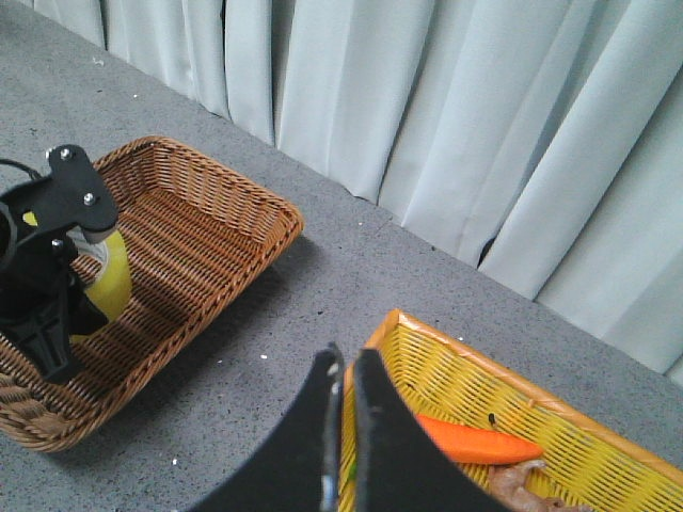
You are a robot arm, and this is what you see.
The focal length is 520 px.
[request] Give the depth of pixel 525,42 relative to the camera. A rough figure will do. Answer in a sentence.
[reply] Its depth is about 470 mm.
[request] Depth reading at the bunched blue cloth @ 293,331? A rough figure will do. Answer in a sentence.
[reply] I can't spot any bunched blue cloth.
